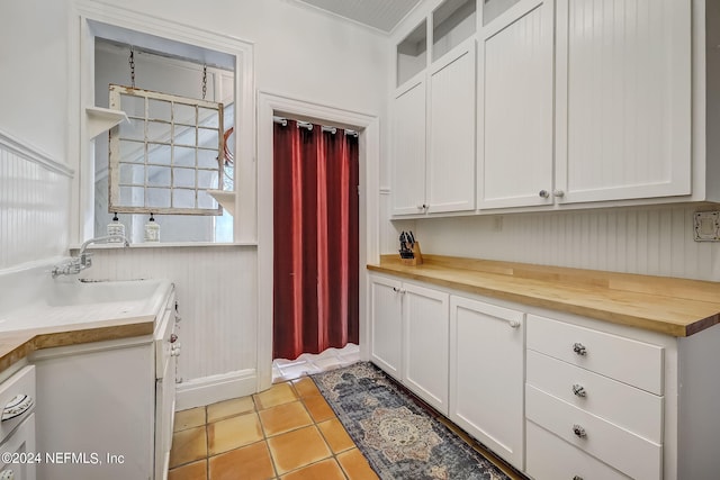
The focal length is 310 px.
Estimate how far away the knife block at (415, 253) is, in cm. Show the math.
Edge pixels: (417, 241), (417, 265)
Physical size: about 19.7 cm
Apparent size = 265 - 241 = 24 px
Depth = focal length * physical size / apparent size = 310 * 19.7 / 24 = 254.5 cm
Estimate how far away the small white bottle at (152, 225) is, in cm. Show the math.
Edge pixels: (151, 213), (151, 242)
Physical size: about 17.5 cm
Apparent size = 242 - 213 = 29 px
Depth = focal length * physical size / apparent size = 310 * 17.5 / 29 = 187.1 cm
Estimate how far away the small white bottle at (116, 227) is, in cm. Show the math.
Edge pixels: (115, 212), (116, 242)
Physical size: about 16.6 cm
Apparent size = sqrt((116 - 115)^2 + (242 - 212)^2) = 30 px
Depth = focal length * physical size / apparent size = 310 * 16.6 / 30 = 171.5 cm
